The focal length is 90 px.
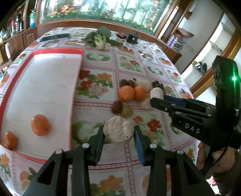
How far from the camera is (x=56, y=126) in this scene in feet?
0.445

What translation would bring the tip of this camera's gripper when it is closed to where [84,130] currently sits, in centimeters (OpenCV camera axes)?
(-6.1, 1.4, 2.4)

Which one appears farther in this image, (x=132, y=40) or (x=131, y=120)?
(x=132, y=40)

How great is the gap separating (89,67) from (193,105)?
0.886 feet

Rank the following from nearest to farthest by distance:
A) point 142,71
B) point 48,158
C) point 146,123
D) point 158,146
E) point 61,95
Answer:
point 158,146, point 48,158, point 61,95, point 146,123, point 142,71

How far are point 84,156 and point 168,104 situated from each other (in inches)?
5.20

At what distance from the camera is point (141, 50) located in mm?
447

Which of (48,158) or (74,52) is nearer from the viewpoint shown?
(48,158)

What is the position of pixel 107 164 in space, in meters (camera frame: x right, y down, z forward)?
(-0.020, 0.103, 0.134)

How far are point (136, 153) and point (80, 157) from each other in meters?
0.129

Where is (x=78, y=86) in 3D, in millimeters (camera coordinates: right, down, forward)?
(-94, -41, 198)

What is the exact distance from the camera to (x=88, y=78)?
0.219 m

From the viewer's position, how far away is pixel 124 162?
14.3 cm

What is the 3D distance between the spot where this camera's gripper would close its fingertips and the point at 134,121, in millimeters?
74

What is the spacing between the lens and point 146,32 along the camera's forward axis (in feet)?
3.447

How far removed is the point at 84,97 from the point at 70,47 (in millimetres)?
255

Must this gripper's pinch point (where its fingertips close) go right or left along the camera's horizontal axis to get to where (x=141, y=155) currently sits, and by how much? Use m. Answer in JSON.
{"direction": "right", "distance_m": 0.020}

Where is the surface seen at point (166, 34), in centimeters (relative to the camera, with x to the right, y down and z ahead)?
(82.5, -121.0, 110.7)

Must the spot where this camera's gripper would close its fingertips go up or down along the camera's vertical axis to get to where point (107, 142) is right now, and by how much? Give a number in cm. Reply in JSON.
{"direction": "down", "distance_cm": 3.4}

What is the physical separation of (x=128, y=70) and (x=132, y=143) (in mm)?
225

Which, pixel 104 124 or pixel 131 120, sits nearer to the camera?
pixel 104 124

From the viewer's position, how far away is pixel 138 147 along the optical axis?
8.7 centimetres

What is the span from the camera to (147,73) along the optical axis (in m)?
0.321

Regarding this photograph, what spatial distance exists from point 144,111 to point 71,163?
194mm

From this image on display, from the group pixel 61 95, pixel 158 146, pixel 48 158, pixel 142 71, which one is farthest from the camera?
pixel 142 71

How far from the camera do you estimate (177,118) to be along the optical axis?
0.091 metres

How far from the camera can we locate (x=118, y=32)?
38.31 inches
